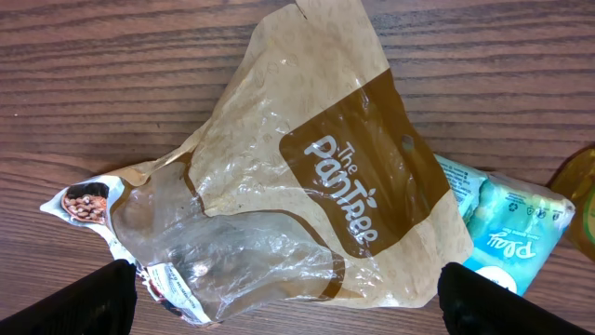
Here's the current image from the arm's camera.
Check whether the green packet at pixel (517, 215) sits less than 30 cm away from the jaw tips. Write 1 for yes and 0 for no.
1
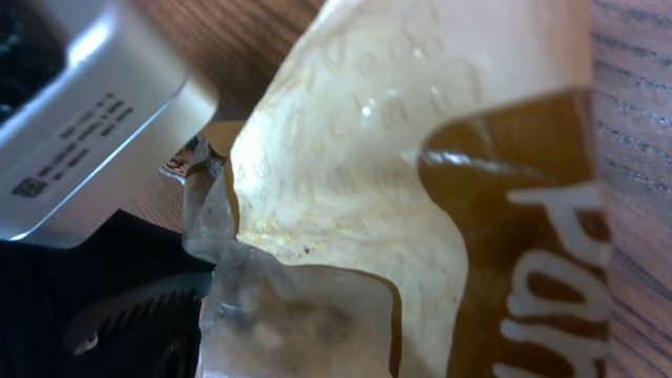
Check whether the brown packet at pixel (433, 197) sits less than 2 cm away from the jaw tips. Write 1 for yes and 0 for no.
0
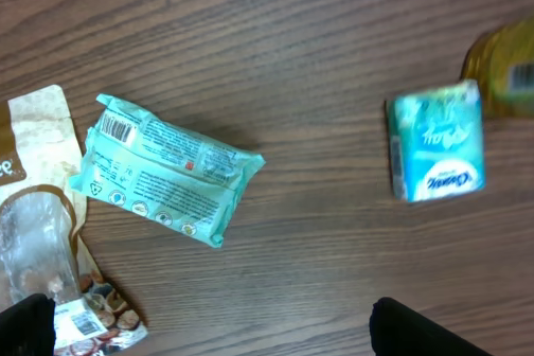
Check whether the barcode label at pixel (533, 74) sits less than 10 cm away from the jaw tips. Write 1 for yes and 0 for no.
0
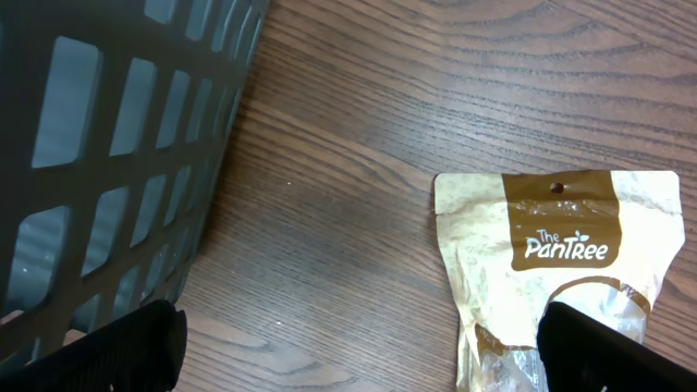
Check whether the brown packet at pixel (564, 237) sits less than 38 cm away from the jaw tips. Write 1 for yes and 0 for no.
1
